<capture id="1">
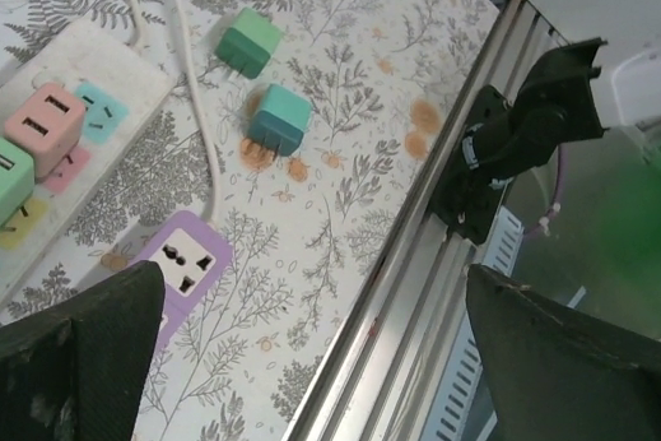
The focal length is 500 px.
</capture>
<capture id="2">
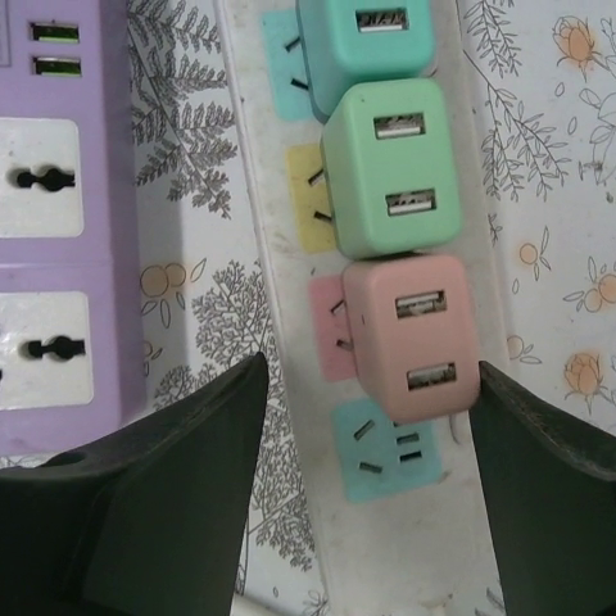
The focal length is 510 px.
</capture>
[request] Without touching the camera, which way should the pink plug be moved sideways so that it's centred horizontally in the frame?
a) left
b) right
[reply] a
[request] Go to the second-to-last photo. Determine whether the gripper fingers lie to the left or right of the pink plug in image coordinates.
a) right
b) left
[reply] a
